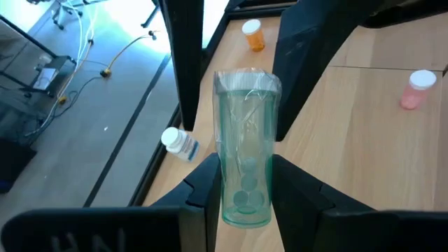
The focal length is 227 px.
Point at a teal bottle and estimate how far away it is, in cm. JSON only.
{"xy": [244, 146], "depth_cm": 9.1}
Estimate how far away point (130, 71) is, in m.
2.327
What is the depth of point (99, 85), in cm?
242.3
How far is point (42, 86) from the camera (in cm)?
263.4
